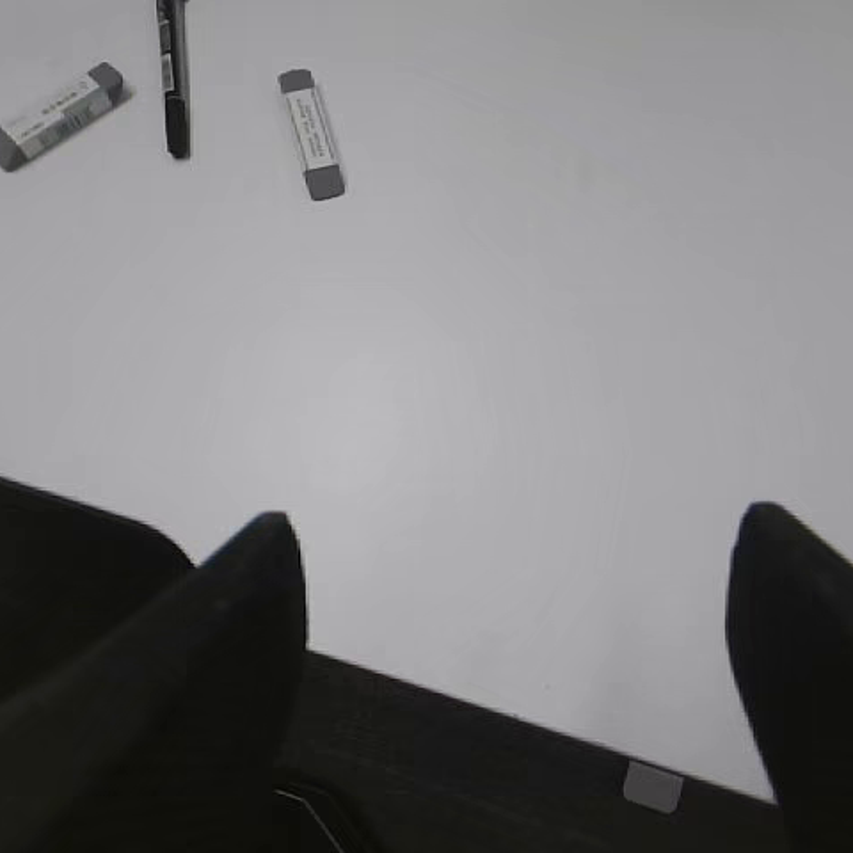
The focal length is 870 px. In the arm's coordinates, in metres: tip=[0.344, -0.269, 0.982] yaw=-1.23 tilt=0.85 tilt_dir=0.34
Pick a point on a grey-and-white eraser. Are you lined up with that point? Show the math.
Grey-and-white eraser: at (304, 105)
Going straight down, the gripper lands at: (512, 701)
Gap right in the picture ~ -0.092 m
Gap up in the picture ~ 0.250 m
Picture right, in the arm's axes = (cos(yaw), sin(yaw)) = (cos(-1.23), sin(-1.23)) = (0.334, -0.942)
Picture up, in the arm's axes = (-sin(yaw), cos(yaw)) = (0.942, 0.334)
Move = gap right * picture right + gap up * picture up = -0.092 * (0.334, -0.942) + 0.250 * (0.942, 0.334) = (0.205, 0.170) m
Target = tip + move = (0.344, -0.269) + (0.205, 0.170) = (0.549, -0.099) m
Distance to move = sqrt(0.205**2 + 0.170**2) = 0.266 m
Lined up (within 0.02 m)? 0.266 >= 0.02, so no
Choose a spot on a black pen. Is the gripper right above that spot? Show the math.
Black pen: at (182, 141)
Going straight down, the gripper lands at: (512, 701)
Gap right in the picture ~ -0.144 m
Gap up in the picture ~ 0.234 m
Picture right, in the arm's axes = (cos(yaw), sin(yaw)) = (cos(-1.23), sin(-1.23)) = (0.334, -0.942)
Picture up, in the arm's axes = (-sin(yaw), cos(yaw)) = (0.942, 0.334)
Move = gap right * picture right + gap up * picture up = -0.144 * (0.334, -0.942) + 0.234 * (0.942, 0.334) = (0.172, 0.214) m
Target = tip + move = (0.344, -0.269) + (0.172, 0.214) = (0.516, -0.055) m
Distance to move = sqrt(0.172**2 + 0.214**2) = 0.275 m
Lined up (within 0.02 m)? 0.275 >= 0.02, so no
